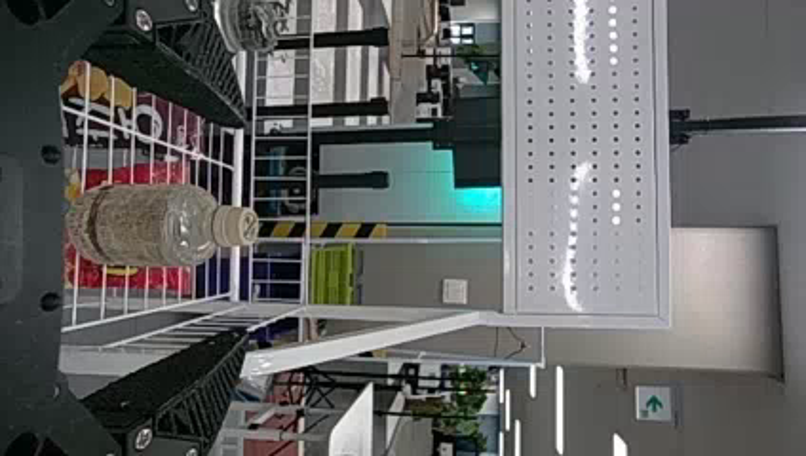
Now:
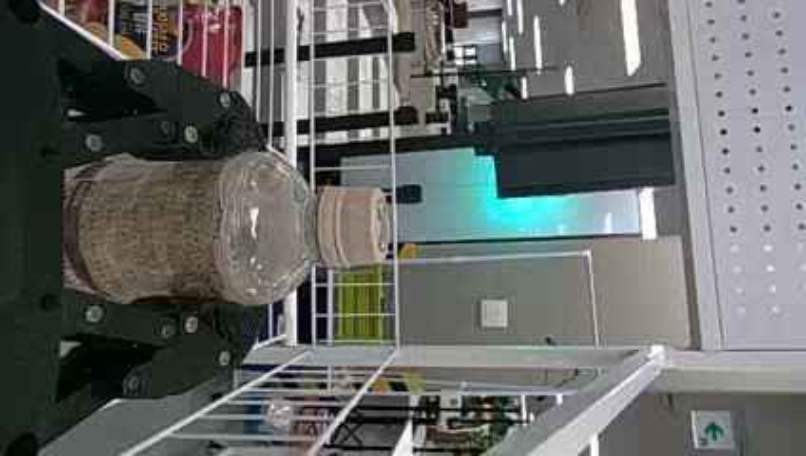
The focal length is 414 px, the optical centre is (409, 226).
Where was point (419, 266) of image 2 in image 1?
[387, 245]
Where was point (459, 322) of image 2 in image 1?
[422, 297]
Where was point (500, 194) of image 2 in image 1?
[456, 184]
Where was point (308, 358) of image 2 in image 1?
[245, 310]
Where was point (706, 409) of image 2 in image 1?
[648, 385]
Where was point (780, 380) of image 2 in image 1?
[701, 359]
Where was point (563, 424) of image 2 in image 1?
[347, 336]
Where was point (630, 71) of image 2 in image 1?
hidden
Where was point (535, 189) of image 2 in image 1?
[486, 181]
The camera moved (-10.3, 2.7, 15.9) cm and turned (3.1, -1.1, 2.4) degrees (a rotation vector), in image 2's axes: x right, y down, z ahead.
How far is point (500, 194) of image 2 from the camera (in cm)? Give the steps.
Match in image 1: (456, 184)
Lens distortion: small
Without the rotation = (456, 184) rotated by (-3.1, 1.1, -2.4) degrees = (463, 204)
Shift in x = 463 - 500 = -37 px
Pixels from centre = 463 - 409 = 54 px
Depth = (focal length * move right - pixels from centre * move ahead) / shift = (414 * (-10.3) - 54 * 15.9) / (-37) = (-4264.2 - 858.6) / (-37) = -5122.8 / (-37) = 138.5 cm
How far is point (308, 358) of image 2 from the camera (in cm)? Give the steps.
Match in image 1: (245, 310)
Lens distortion: small
Without the rotation = (245, 310) rotated by (-3.1, 1.1, -2.4) degrees = (256, 340)
Shift in x = 256 - 308 = -52 px
Pixels from centre = 256 - 409 = -153 px
Depth = (focal length * move right - pixels from centre * move ahead) / shift = (414 * (-10.3) - (-153) * 15.9) / (-52) = (-4264.2 - (-2432.7)) / (-52) = -1831.5 / (-52) = 35.2 cm
